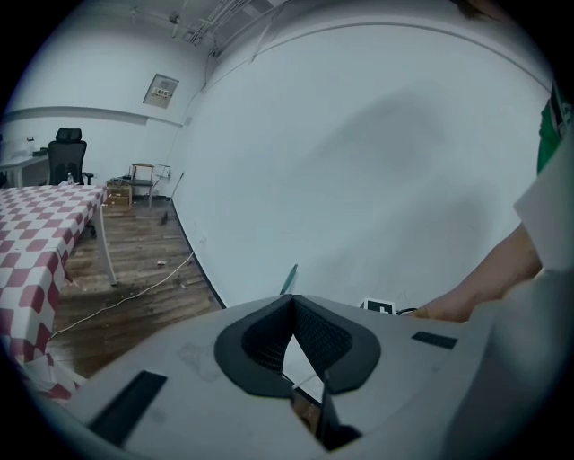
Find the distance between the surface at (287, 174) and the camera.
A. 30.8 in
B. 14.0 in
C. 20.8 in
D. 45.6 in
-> C. 20.8 in
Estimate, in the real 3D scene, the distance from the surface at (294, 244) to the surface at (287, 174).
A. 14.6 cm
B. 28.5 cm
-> B. 28.5 cm
